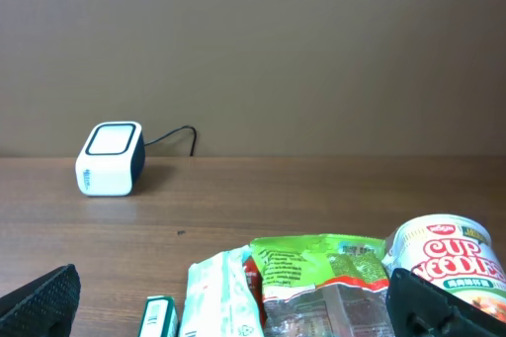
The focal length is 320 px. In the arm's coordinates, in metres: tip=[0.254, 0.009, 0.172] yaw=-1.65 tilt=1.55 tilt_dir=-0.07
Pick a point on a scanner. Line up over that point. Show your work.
Scanner: at (110, 159)
Where the gripper would land: below the image
Error right in the image ≈ -0.197 m
Error up in the image ≈ 0.376 m
Image right, in the arm's axes = (cos(yaw), sin(yaw)) = (cos(-1.65), sin(-1.65)) = (-0.079, -0.997)
Image up, in the arm's axes = (-sin(yaw), cos(yaw)) = (0.997, -0.079)
Move = error right * image right + error up * image up = -0.197 * (-0.079, -0.997) + 0.376 * (0.997, -0.079) = (0.390, 0.167) m
Target = tip + move = (0.254, 0.009) + (0.390, 0.167) = (0.644, 0.176) m
Distance to move = sqrt(0.390^2 + 0.167^2) = 0.424 m
Lined up before moving (within 0.02 m)? 0.424 >= 0.02, so no
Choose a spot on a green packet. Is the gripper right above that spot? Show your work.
Green packet: at (320, 270)
Where the gripper would land: below the image
Error right in the image ≈ 0.076 m
Error up in the image ≈ 0.159 m
Image right, in the arm's axes = (cos(yaw), sin(yaw)) = (cos(-1.65), sin(-1.65)) = (-0.079, -0.997)
Image up, in the arm's axes = (-sin(yaw), cos(yaw)) = (0.997, -0.079)
Move = error right * image right + error up * image up = 0.076 * (-0.079, -0.997) + 0.159 * (0.997, -0.079) = (0.153, -0.088) m
Target = tip + move = (0.254, 0.009) + (0.153, -0.088) = (0.407, -0.079) m
Distance to move = sqrt(0.153^2 + (-0.088)^2) = 0.177 m
Lined up (within 0.02 m)? 0.177 >= 0.02, so no
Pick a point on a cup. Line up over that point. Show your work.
Cup: at (449, 260)
Where the gripper would land: below the image
Error right in the image ≈ 0.161 m
Error up in the image ≈ 0.119 m
Image right, in the arm's axes = (cos(yaw), sin(yaw)) = (cos(-1.65), sin(-1.65)) = (-0.079, -0.997)
Image up, in the arm's axes = (-sin(yaw), cos(yaw)) = (0.997, -0.079)
Move = error right * image right + error up * image up = 0.161 * (-0.079, -0.997) + 0.119 * (0.997, -0.079) = (0.106, -0.170) m
Target = tip + move = (0.254, 0.009) + (0.106, -0.170) = (0.360, -0.161) m
Distance to move = sqrt(0.106^2 + (-0.170)^2) = 0.200 m
Lined up before moving (within 0.02 m)? 0.200 >= 0.02, so no
